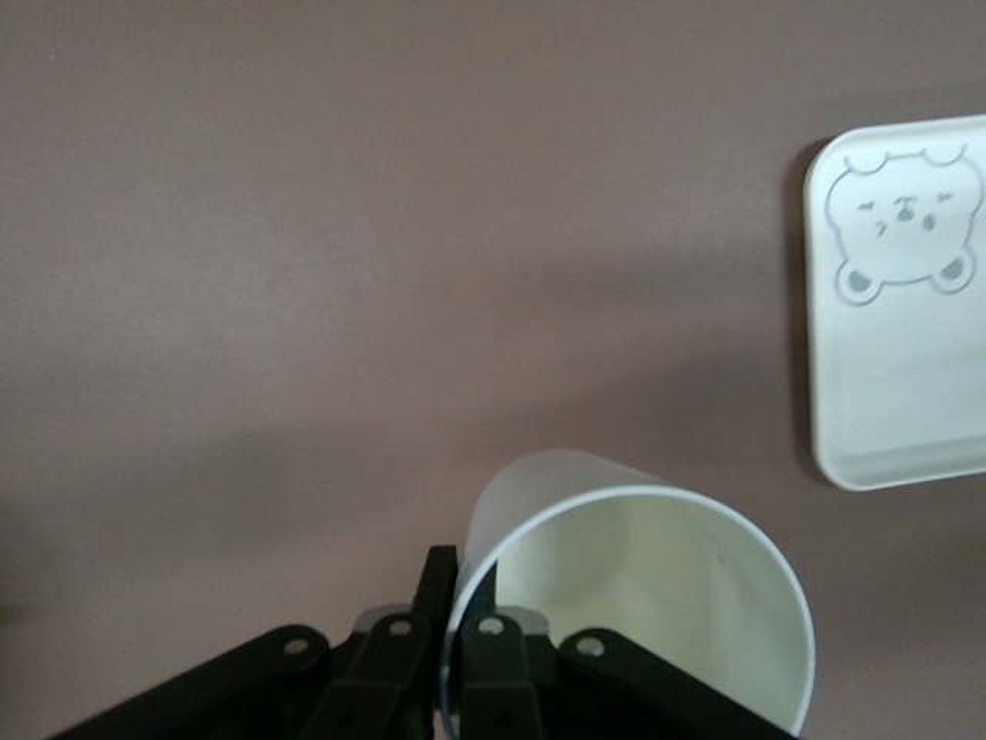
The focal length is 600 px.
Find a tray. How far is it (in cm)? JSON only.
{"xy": [895, 230], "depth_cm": 36.5}
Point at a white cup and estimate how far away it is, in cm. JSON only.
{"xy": [593, 543], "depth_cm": 20.0}
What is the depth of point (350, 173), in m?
0.335
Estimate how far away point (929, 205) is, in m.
0.365
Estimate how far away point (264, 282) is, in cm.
34.0
